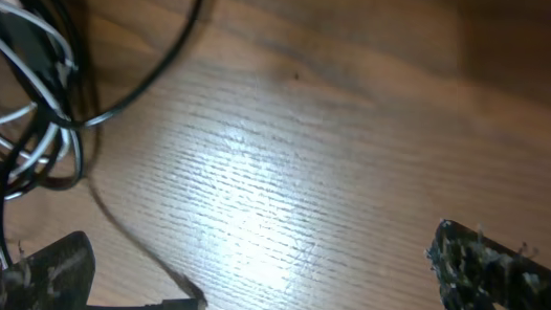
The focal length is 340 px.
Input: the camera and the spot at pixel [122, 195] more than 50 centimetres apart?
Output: No
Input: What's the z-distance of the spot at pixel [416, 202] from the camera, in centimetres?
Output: 16.1 centimetres
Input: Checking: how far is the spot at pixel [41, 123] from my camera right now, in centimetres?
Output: 17.6 centimetres
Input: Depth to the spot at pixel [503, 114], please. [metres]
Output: 0.142 metres
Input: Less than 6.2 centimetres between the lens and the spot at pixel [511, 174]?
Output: No
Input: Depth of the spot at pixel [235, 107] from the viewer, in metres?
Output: 0.163 metres
